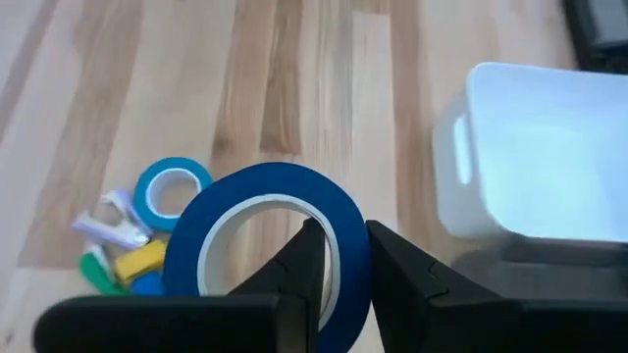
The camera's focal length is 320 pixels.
1. Depth of the surface at (531, 185) from the viewer in centimeters? Reply in plain English.
31.7 cm, roughly.
2. How far would I have to move to get from the surface at (324, 66) to the surface at (489, 54) in a straight line in centimeters? Reply in plain English.
Roughly 19.7 cm.
3. Could you estimate how far the surface at (452, 226) is from the camera in centimeters? Reply in plain English.
It's roughly 28.2 cm from the lens.
4. farther from camera: the surface at (182, 70) than the surface at (155, 170)? Reply YES or NO.
YES
